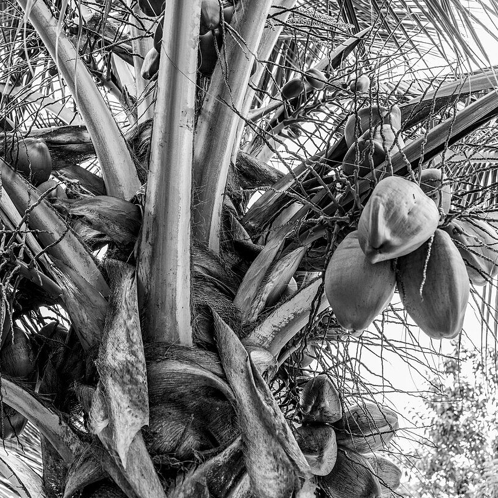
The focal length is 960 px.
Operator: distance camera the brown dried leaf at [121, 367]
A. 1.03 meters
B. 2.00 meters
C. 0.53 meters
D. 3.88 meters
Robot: B
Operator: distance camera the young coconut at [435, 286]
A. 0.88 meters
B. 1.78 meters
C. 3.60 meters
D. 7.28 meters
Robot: B
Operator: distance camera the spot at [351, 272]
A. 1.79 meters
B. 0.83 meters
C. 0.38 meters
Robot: A
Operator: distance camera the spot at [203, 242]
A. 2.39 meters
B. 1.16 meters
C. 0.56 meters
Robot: A
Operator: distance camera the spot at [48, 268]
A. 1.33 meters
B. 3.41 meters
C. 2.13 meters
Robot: C
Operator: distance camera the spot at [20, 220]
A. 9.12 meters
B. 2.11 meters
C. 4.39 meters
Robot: B
